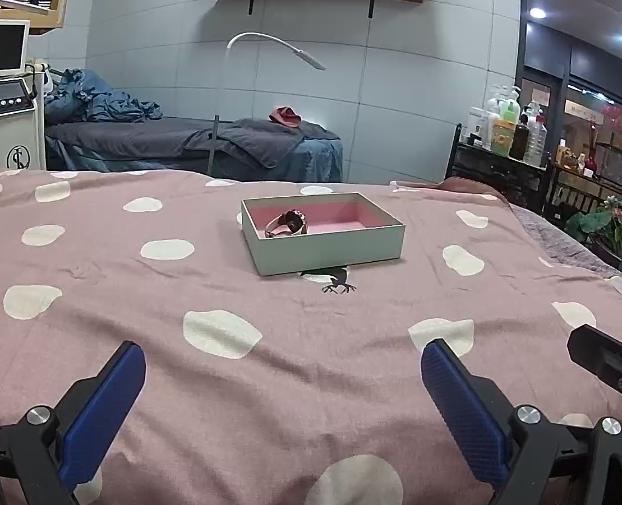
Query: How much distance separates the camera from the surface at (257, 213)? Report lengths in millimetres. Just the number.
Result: 525
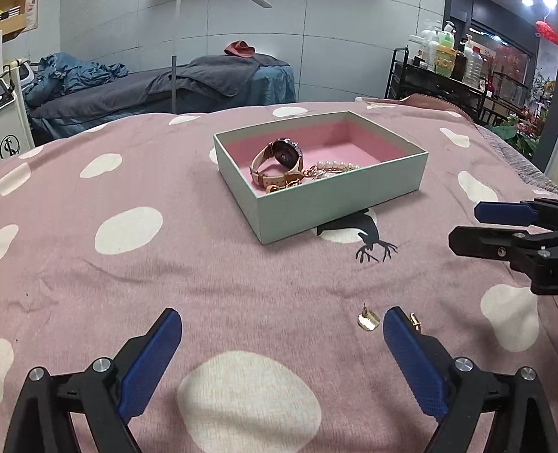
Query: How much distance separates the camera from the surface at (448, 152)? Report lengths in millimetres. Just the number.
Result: 344
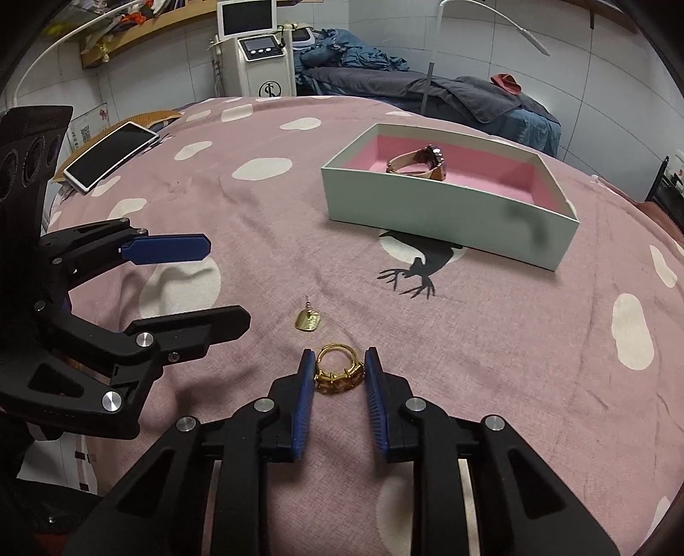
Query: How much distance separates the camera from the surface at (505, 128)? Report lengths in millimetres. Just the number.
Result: 607
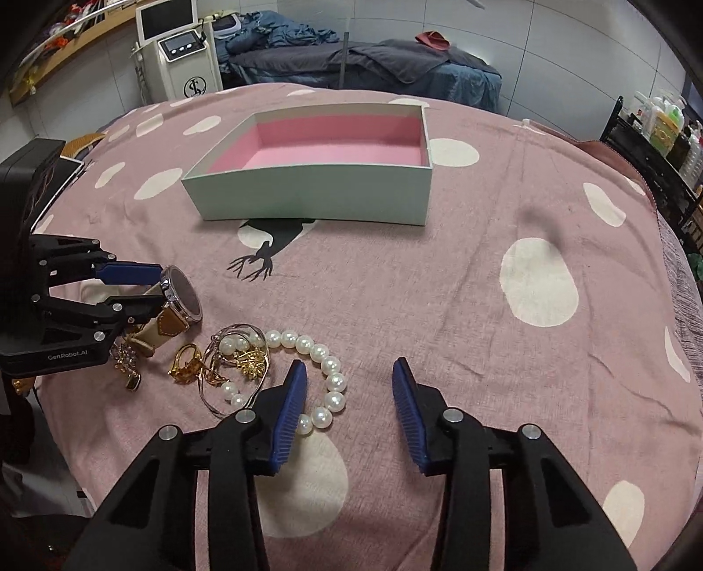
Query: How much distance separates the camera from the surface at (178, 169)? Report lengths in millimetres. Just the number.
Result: 263
